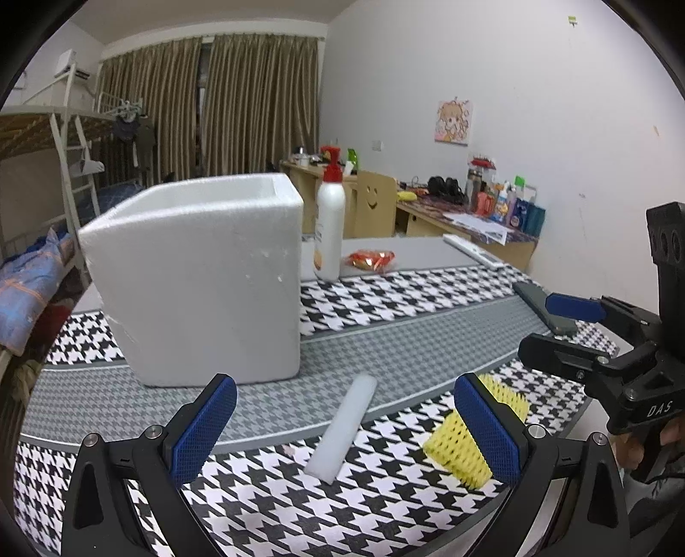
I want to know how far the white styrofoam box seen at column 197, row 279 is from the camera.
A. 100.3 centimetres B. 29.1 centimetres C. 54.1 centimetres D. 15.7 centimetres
D
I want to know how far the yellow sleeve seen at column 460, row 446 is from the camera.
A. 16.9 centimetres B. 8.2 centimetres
A
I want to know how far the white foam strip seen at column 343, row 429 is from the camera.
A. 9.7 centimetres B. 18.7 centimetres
B
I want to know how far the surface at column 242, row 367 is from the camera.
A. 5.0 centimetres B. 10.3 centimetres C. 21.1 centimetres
C
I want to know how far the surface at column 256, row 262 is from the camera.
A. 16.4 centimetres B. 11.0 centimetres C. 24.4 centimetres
A
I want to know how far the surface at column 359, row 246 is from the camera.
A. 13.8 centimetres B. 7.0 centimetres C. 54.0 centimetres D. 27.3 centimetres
C
